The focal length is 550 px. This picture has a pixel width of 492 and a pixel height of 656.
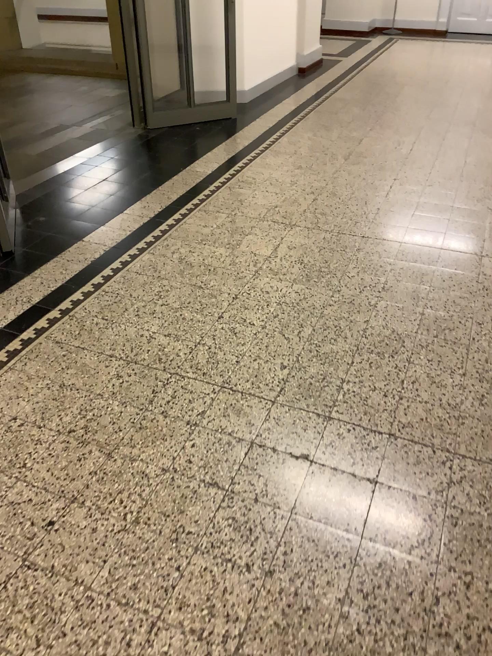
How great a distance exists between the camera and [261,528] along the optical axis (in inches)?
59.7

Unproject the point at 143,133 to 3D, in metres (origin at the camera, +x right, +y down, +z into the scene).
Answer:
(-0.88, -1.62, 4.72)

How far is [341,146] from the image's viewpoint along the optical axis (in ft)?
14.2

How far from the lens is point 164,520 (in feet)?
5.05

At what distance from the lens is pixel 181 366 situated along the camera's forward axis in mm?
2096

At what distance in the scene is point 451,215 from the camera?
10.5 ft

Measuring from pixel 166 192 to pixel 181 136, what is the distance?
52.3 inches

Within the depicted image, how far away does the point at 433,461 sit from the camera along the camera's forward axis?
5.57 ft

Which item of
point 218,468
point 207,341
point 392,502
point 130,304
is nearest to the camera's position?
point 392,502

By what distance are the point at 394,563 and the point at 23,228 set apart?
2.57m

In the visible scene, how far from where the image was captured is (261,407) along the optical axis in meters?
1.91

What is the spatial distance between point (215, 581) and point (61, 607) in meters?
0.38

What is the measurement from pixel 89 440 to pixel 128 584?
53cm

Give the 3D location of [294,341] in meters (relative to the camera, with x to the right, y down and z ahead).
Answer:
(0.20, 0.08, 2.22)

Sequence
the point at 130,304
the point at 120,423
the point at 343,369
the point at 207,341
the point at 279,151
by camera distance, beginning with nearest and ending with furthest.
the point at 120,423
the point at 343,369
the point at 207,341
the point at 130,304
the point at 279,151

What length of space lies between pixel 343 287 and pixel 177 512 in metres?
1.39

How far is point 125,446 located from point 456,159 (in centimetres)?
340

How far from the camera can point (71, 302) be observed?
249cm

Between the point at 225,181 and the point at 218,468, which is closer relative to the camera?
the point at 218,468

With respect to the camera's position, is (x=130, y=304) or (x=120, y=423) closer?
(x=120, y=423)

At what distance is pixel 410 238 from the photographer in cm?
297

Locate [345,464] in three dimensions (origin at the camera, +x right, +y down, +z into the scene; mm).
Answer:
(314, 444, 1697)

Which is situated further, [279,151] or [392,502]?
[279,151]
